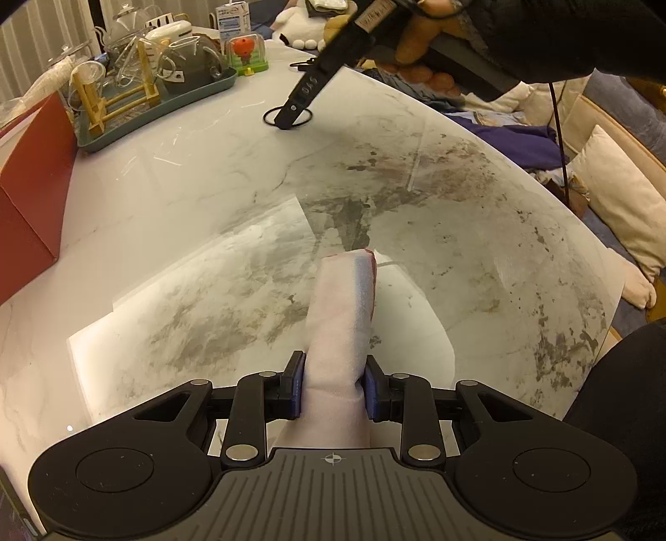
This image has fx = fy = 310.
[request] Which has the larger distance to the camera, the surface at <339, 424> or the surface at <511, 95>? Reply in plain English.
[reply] The surface at <511, 95>, it's more distant.
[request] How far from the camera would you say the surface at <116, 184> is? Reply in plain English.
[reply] That's 26.2 cm.
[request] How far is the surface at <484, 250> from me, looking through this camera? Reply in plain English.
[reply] The camera is 22.9 cm from the surface at <484, 250>.
